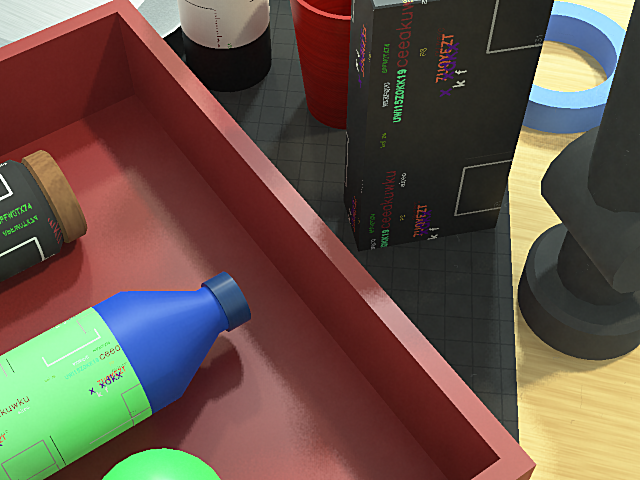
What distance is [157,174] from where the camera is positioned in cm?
60.1

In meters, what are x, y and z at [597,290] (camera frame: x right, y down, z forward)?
(0.147, 0.027, 0.498)

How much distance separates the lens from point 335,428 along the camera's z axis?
49.8 cm

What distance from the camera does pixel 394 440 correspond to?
0.495m

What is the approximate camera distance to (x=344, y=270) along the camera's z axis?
471mm

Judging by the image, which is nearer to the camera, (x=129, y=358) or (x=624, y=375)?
(x=129, y=358)

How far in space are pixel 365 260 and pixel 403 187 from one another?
60mm

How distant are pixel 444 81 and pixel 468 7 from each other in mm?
46

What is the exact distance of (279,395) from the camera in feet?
1.672

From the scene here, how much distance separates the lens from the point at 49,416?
17.36 inches

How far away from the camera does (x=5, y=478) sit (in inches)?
17.23

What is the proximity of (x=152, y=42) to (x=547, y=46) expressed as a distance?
288 millimetres

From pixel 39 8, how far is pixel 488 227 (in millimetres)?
368

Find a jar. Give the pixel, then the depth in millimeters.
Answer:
[35, 212], 518 millimeters

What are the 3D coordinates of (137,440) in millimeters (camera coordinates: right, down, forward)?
(-96, 105, 494)

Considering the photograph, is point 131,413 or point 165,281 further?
point 165,281

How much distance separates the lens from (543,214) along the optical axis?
58.8 centimetres

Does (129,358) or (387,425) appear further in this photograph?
(387,425)
